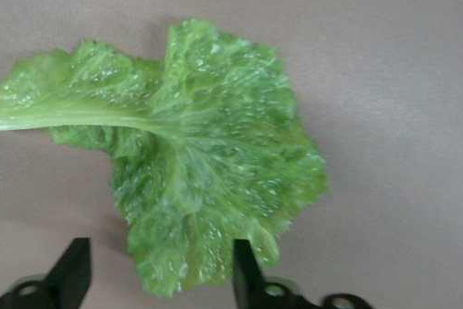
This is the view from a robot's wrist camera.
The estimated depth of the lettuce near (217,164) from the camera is 17.1 cm.
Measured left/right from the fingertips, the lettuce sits 2.7 cm to the right.
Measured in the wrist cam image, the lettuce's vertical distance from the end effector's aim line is 4.7 cm up.
